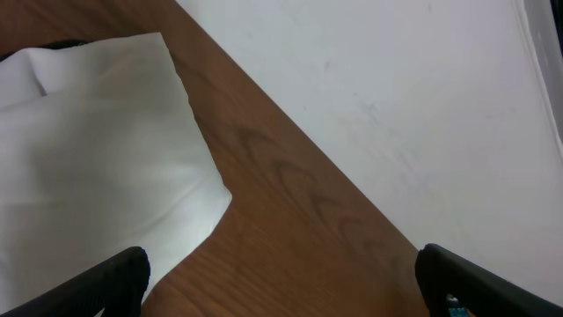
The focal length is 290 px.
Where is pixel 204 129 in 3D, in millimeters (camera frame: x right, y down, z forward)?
(-115, -44, 417)

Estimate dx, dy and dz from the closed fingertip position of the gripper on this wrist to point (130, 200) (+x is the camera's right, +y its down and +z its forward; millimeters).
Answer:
(-110, -4, 112)

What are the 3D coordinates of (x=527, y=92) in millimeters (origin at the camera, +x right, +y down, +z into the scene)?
(315, -87, 365)

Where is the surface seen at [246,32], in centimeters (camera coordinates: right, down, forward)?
(-5.5, -19.1, 42.8)

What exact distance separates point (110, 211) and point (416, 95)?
1.348 feet

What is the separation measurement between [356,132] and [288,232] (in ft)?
0.712

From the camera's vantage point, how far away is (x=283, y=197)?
1.644 feet

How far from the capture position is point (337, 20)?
1.219ft

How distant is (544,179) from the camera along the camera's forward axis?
1.538 feet

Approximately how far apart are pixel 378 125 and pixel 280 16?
24.0 cm

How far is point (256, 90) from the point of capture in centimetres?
50.3

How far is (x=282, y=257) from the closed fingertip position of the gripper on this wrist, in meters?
0.400

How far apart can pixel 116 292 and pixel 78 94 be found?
169 mm

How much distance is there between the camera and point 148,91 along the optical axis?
22.0cm

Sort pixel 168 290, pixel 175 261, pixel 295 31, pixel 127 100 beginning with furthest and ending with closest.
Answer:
pixel 295 31, pixel 168 290, pixel 175 261, pixel 127 100

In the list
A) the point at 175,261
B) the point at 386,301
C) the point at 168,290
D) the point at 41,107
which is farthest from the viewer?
the point at 386,301

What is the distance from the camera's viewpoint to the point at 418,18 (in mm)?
337

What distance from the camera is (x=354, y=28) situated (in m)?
0.372

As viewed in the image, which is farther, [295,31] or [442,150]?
[442,150]

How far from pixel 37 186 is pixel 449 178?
59.5 centimetres

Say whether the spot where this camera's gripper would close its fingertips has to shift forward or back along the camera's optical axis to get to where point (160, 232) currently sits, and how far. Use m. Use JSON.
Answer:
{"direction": "forward", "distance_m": 0.127}

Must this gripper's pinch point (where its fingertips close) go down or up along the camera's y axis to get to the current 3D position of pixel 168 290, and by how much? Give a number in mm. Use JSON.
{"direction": "down", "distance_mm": 123}

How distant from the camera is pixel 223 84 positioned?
1.492 feet

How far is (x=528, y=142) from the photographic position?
16.63 inches

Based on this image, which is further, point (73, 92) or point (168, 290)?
point (168, 290)

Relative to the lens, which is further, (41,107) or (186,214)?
(186,214)

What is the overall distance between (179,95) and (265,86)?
0.913ft
